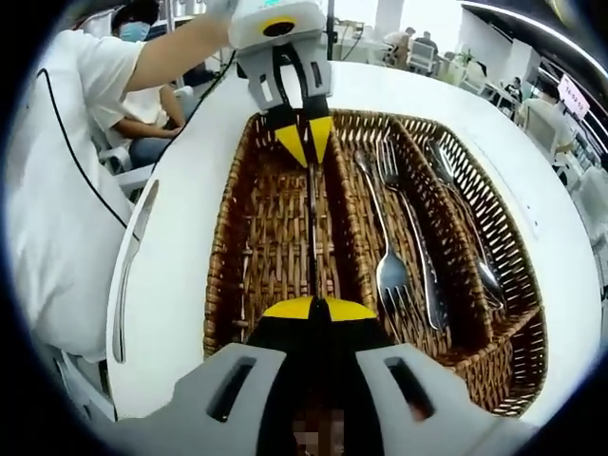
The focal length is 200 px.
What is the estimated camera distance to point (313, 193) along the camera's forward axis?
0.19m

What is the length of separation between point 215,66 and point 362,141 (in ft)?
11.63

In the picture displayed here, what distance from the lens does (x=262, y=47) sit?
5.02 inches

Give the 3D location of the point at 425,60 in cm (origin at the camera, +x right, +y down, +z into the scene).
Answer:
(197.7, -273.7, 239.9)

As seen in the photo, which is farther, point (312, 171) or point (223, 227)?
point (312, 171)

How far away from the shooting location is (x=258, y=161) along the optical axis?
20.8 centimetres

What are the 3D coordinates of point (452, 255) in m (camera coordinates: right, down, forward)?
(0.107, 0.032, 0.128)

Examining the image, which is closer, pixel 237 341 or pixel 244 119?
pixel 237 341

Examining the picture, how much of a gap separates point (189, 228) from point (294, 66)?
18.6cm

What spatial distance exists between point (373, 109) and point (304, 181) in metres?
0.23

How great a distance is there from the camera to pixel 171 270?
0.14 meters

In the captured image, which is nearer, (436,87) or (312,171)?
(312,171)

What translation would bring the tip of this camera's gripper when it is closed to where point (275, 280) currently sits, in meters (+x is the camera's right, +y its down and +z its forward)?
(-0.039, -0.006, 0.013)

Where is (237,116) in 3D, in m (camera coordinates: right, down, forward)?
(-0.128, -0.164, 0.295)

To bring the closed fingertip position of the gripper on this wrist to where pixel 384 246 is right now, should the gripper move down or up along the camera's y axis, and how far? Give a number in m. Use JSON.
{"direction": "up", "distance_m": 0.028}

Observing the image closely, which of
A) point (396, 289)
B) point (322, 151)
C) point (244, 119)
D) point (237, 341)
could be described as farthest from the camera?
point (244, 119)

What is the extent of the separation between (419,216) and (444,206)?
35mm

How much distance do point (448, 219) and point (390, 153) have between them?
11.4cm

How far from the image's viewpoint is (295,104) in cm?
31.8

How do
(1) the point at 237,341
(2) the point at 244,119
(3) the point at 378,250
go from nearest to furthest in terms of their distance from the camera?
(1) the point at 237,341 → (3) the point at 378,250 → (2) the point at 244,119

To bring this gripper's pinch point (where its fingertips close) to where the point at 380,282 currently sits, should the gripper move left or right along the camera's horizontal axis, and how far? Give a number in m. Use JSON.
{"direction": "right", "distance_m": 0.039}

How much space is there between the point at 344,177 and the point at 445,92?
66.9 cm

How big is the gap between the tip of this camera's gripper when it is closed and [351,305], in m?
0.03

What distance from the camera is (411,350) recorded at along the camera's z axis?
0.06m

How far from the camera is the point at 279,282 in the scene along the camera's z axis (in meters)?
0.14

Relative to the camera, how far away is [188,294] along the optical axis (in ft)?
0.44

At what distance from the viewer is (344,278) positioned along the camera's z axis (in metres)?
0.14
